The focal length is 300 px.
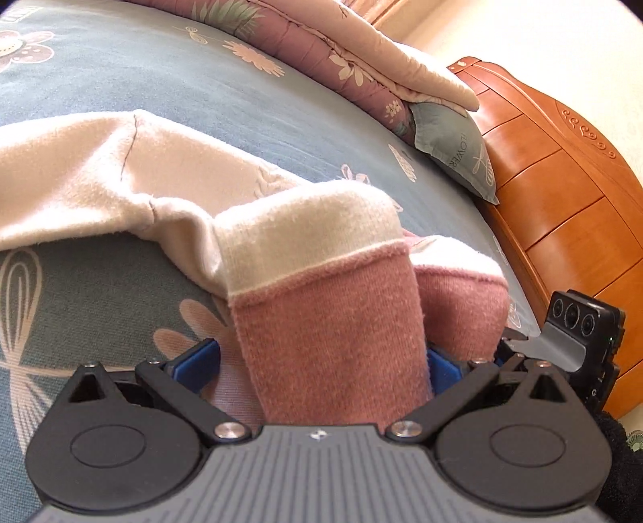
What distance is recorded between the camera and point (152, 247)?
0.151 meters

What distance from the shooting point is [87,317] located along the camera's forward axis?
0.349 ft

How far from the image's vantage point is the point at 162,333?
130 millimetres

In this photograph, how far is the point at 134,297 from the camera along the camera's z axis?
0.129 meters

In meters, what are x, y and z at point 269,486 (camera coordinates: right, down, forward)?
(-0.009, 0.041, 0.046)

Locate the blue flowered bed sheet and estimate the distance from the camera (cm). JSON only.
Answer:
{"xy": [168, 84], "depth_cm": 24.8}

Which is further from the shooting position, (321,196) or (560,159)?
(560,159)

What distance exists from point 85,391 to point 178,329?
68 mm

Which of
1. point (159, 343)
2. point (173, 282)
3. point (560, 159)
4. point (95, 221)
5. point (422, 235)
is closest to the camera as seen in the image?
point (95, 221)

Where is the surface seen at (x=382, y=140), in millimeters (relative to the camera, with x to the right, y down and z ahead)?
(147, -299, 628)

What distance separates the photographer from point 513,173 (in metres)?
0.893

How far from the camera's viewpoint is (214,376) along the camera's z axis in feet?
0.426

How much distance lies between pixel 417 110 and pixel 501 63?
1001 millimetres

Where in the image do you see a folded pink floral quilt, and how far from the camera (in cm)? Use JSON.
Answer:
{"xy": [321, 52], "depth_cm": 60.9}

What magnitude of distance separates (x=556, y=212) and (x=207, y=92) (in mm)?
1023

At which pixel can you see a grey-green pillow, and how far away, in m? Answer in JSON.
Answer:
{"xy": [454, 149], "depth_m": 0.758}

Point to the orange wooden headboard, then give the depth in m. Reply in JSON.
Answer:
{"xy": [562, 201], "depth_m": 0.734}

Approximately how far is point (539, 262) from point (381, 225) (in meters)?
0.930

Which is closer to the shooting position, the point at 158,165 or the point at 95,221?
the point at 95,221

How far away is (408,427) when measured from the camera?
6.4 cm

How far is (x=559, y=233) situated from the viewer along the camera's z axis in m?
0.723
